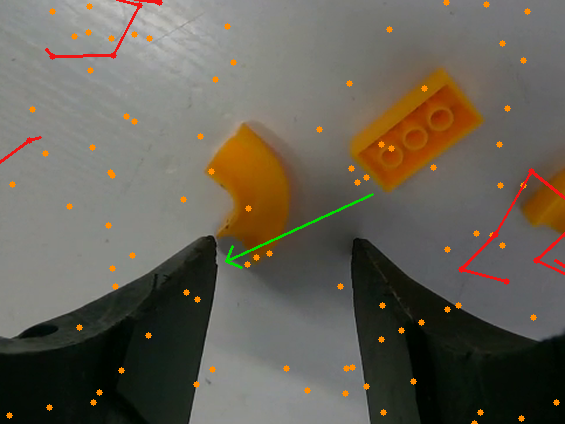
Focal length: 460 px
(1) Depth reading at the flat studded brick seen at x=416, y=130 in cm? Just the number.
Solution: 11.8
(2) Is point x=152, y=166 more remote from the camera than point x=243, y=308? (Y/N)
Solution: N
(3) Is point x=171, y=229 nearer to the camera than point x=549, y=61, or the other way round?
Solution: point x=549, y=61
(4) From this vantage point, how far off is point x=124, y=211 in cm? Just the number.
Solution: 15.3
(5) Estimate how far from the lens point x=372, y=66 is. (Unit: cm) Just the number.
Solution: 11.8
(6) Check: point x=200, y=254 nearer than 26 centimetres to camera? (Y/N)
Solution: Y
